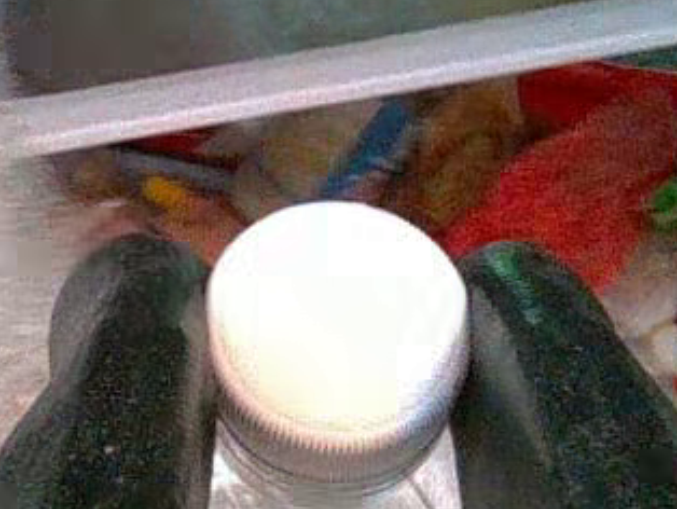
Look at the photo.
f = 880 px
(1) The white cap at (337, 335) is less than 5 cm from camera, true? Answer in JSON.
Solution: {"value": false}
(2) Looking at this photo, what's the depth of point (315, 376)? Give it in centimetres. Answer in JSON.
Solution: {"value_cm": 8.5}
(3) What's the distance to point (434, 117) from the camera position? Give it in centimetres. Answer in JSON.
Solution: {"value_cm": 39.2}
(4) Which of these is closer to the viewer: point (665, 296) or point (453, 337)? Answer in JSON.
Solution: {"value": "point (453, 337)"}
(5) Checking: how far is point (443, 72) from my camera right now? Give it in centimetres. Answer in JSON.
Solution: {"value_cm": 31.3}
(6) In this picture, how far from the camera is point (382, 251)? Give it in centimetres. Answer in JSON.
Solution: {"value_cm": 9.5}
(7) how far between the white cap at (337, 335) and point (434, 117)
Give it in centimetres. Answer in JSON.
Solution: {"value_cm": 31.4}
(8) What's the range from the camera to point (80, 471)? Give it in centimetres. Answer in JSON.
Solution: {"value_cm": 6.1}
